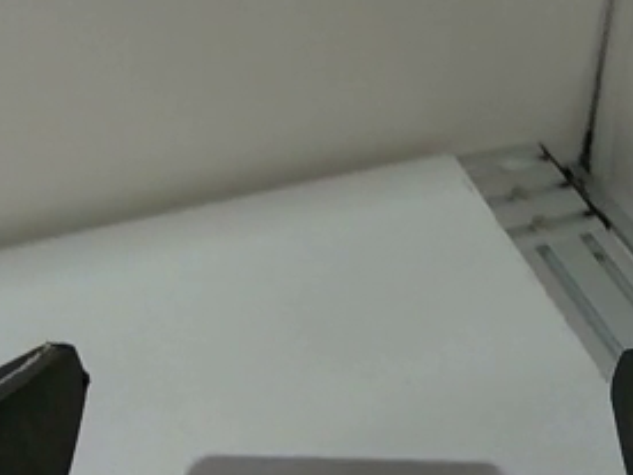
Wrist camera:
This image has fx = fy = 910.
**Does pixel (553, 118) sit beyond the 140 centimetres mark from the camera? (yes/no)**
No

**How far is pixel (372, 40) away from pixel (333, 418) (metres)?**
0.216 metres

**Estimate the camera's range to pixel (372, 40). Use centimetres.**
51.3 centimetres

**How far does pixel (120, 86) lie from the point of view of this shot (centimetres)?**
48.5 centimetres

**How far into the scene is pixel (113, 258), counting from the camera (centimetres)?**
51.3 centimetres

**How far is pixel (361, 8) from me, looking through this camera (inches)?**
19.6 inches

